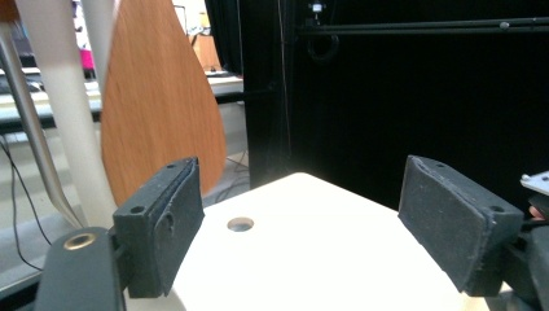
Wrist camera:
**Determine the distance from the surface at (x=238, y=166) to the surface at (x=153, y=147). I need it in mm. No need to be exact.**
2002 mm.

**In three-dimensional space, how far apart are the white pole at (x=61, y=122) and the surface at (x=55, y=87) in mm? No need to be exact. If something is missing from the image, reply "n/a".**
14 mm.

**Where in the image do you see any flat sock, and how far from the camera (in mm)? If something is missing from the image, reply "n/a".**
n/a

